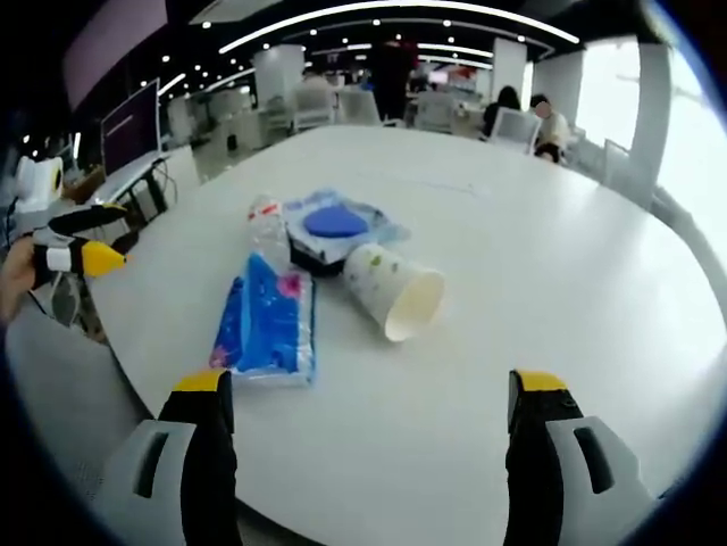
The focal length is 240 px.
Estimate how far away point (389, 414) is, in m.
0.163
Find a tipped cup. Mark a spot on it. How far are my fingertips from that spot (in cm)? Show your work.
Where the fingertips would meet: pixel (388, 366), depth ≈ 12.8 cm
Tipped cup: pixel (398, 294), depth ≈ 17.8 cm
Ahead = object depth − fingertip depth = 17.8 − 12.8 = 5.0 cm
Right of the fingertips ≈ 1.1 cm
Down from the fingertips ≈ -3.6 cm
Total distance = √(ahead² + right² + down²) = √(5.0² + 1.1² + (-3.6)²) = 6.3 cm
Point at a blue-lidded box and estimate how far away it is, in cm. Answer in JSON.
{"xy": [334, 231], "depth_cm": 28.8}
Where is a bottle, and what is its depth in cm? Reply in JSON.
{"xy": [268, 231], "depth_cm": 26.7}
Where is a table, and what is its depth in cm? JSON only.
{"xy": [546, 239], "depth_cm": 32.7}
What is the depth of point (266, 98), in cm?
359.7
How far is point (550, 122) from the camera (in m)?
1.607
